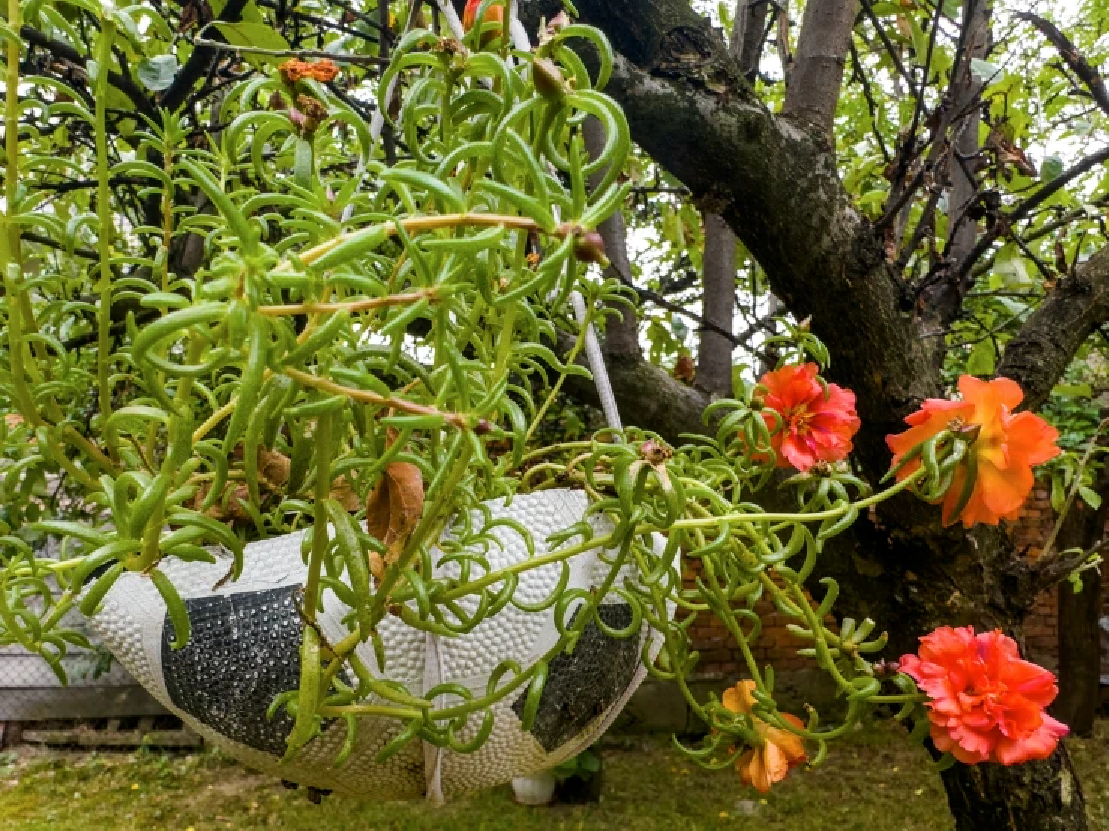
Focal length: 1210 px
The dried brown leaf at (x=393, y=512) or the white hanging strap at (x=596, y=363): which one is farther away from the camera?
Answer: the white hanging strap
The spot at pixel (x=784, y=443) or the spot at pixel (x=251, y=611): which one is farther away from the camera?
Answer: the spot at pixel (x=784, y=443)
What distance separates the white hanging strap at (x=596, y=363) from the orange flower at (x=989, y=449)?
Answer: 13.6 cm
Between the dried brown leaf at (x=393, y=512) and the orange-red bloom at (x=985, y=698), how far is it?
Answer: 23.0 cm
How far into the scene is the orange-red bloom at (x=985, y=698), counting from the camera?
Answer: 44.2 cm
Please tell me the depth of the orange flower at (x=989, y=449) as seen from the camera.
Answer: 40.4 cm
